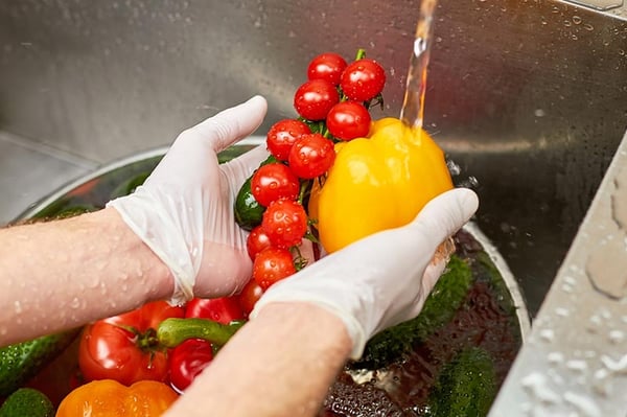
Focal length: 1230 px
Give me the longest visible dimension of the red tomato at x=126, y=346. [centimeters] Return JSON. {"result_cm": 8.9}
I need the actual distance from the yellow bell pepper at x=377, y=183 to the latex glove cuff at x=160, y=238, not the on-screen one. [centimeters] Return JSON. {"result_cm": 15.3}
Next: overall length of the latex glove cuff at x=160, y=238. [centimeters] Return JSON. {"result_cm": 8.1}
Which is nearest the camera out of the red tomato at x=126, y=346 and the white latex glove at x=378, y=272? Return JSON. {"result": "white latex glove"}
